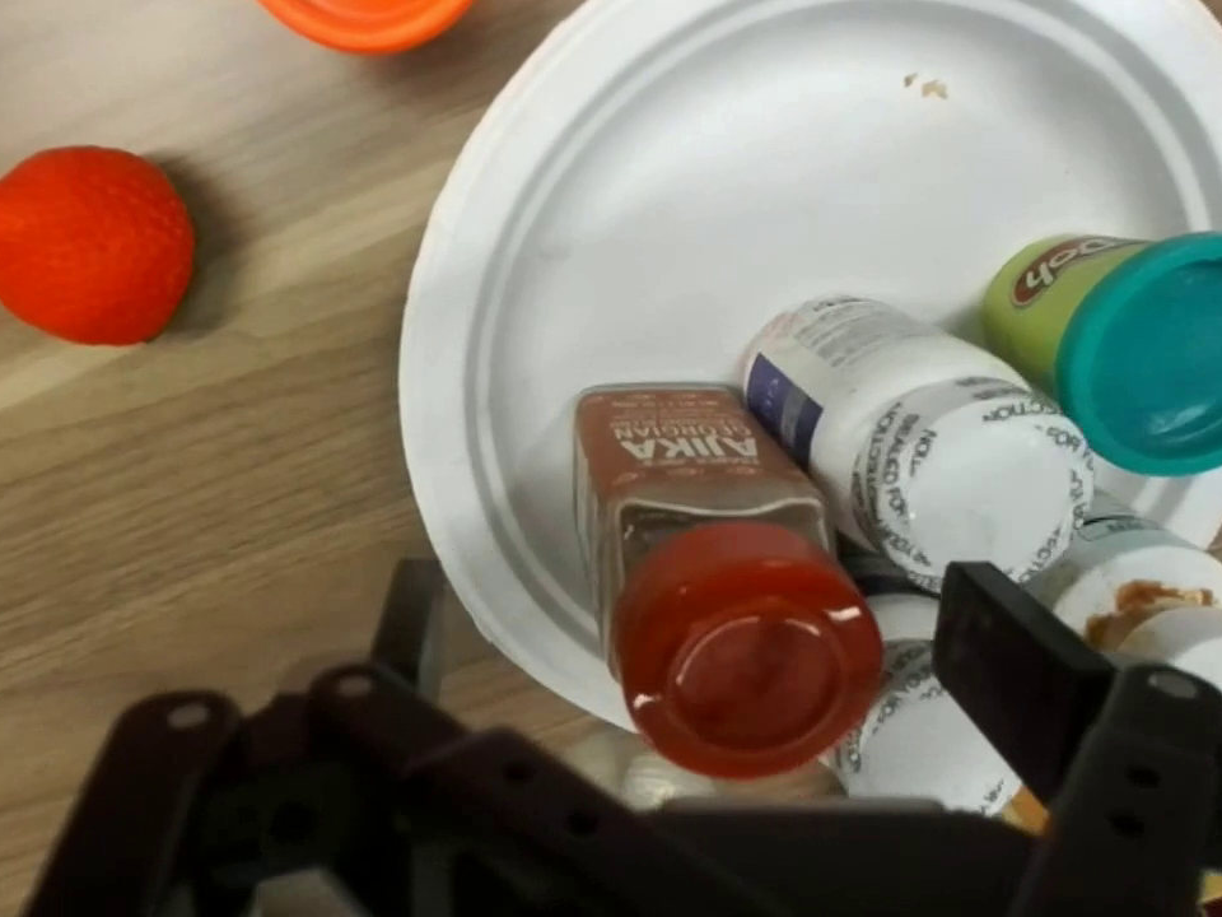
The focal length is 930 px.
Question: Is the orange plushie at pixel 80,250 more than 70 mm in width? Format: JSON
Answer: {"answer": false}

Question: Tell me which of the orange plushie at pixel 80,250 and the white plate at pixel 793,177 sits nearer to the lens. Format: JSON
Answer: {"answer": "orange plushie"}

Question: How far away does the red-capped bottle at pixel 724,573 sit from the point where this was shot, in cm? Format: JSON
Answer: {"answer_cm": 14.8}

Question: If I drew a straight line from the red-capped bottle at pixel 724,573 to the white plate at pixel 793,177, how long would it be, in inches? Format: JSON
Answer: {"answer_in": 4.9}

